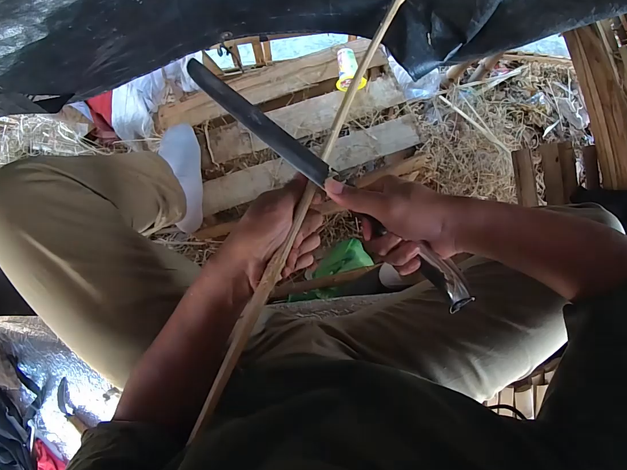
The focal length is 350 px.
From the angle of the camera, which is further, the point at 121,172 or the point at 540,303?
the point at 121,172

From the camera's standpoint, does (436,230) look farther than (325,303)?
No

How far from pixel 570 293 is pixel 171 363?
43.8 centimetres

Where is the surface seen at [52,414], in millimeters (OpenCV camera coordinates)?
(-583, 442, 564)

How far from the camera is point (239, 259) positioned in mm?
326

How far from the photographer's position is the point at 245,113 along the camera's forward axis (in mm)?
348

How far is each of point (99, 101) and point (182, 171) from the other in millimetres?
264

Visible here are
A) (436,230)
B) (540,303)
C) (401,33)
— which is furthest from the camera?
(401,33)

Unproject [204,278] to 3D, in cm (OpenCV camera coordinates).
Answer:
(-10.6, 4.4, 33.0)

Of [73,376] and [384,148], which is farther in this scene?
[384,148]

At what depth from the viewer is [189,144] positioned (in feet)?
2.528

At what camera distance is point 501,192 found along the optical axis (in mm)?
1153

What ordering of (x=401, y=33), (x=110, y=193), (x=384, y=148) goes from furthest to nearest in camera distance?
(x=384, y=148) > (x=401, y=33) > (x=110, y=193)

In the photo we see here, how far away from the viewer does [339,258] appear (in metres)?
1.084

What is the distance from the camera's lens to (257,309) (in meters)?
0.326

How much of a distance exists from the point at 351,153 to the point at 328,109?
0.425ft

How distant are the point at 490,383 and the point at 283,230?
33.2 cm

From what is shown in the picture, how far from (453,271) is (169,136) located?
2.356 ft

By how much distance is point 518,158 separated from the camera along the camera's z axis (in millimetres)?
639

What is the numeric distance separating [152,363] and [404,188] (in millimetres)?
319

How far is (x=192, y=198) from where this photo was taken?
2.436 feet

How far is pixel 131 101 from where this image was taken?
700mm

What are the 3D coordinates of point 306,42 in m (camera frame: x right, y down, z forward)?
(-0.018, -0.792, 1.294)
